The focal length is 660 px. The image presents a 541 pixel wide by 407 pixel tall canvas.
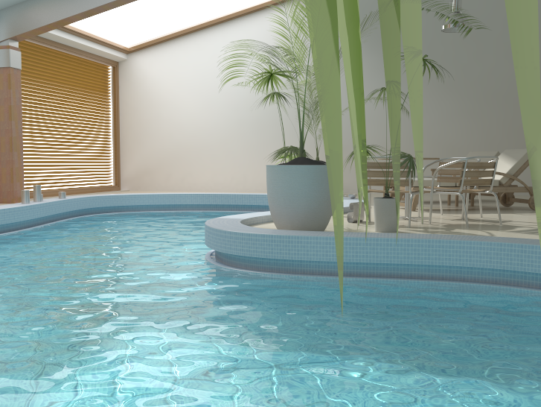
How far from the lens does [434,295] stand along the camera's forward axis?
15.2ft

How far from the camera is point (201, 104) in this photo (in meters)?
15.0

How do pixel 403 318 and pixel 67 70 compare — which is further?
pixel 67 70

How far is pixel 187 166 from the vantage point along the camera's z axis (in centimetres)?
1518

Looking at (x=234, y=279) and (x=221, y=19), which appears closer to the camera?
(x=234, y=279)

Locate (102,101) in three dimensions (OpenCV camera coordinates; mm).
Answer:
(-3895, -2351, 15209)

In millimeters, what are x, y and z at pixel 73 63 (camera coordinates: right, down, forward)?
(-4195, -2967, 13968)

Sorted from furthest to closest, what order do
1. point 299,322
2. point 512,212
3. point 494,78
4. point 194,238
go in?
point 494,78
point 512,212
point 194,238
point 299,322

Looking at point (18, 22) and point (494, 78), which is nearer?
point (18, 22)

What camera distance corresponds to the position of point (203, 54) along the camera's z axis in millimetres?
14926

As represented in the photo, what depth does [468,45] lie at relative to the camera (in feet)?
44.8

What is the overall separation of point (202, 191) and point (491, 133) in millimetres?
6327

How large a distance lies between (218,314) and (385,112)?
10.8 m

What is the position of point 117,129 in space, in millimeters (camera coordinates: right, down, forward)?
(-3595, -1735, 15397)

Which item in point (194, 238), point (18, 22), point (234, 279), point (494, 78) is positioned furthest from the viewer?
point (494, 78)

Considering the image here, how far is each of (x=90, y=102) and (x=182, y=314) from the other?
11582mm

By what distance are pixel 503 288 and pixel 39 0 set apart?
8489mm

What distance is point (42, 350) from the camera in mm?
3212

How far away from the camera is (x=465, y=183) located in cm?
703

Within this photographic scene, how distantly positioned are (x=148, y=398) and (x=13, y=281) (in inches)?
116

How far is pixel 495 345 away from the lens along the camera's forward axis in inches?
133

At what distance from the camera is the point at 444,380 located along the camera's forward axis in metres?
2.83

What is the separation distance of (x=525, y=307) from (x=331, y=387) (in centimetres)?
209
